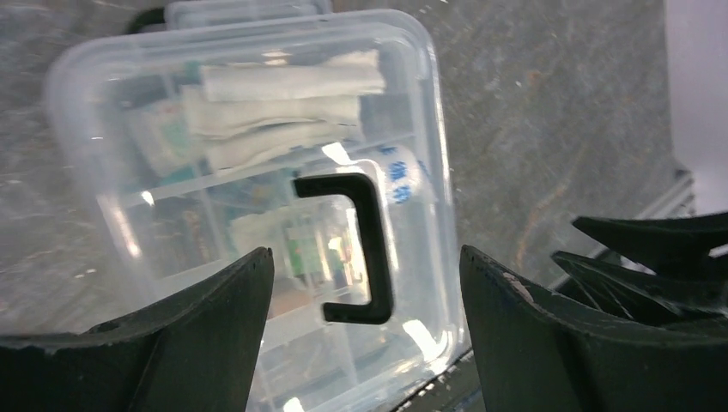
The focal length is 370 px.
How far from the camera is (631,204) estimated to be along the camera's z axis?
1.776 ft

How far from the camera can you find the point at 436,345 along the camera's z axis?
244 mm

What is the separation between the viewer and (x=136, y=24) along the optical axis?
0.243 meters

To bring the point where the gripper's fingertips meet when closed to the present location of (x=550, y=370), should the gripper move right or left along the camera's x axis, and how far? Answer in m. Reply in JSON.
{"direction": "right", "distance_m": 0.038}

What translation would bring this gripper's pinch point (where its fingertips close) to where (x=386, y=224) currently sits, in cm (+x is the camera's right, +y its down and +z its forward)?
(1.2, -0.9, 6.5)

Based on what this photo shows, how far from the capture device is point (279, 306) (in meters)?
0.195

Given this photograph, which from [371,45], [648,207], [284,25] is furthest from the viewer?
[648,207]

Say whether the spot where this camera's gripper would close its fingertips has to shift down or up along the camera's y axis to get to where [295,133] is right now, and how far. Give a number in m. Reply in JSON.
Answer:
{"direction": "up", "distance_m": 0.056}

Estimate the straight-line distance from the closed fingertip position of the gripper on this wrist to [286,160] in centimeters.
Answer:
6.7

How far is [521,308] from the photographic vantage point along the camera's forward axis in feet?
0.284

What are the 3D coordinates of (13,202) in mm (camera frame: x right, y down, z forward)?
(-226, -3, 234)

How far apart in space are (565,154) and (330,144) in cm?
37.1

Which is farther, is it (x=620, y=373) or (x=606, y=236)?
(x=606, y=236)

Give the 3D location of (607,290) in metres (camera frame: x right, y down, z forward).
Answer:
(0.190, 0.067, 0.294)

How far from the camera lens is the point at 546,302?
88 mm

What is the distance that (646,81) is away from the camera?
0.500m

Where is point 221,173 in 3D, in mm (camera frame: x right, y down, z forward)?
(-68, -15, 170)

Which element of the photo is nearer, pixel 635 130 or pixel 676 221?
pixel 676 221

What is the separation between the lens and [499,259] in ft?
1.443

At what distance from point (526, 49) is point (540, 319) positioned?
394mm

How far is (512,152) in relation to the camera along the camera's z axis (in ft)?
1.361

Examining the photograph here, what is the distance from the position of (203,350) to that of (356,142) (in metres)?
0.133

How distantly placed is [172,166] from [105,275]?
161 mm

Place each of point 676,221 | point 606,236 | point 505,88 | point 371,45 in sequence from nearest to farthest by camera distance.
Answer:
point 371,45 → point 676,221 → point 606,236 → point 505,88

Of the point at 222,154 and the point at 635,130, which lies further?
the point at 635,130

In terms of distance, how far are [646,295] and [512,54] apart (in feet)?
0.855

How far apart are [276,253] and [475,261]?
105 millimetres
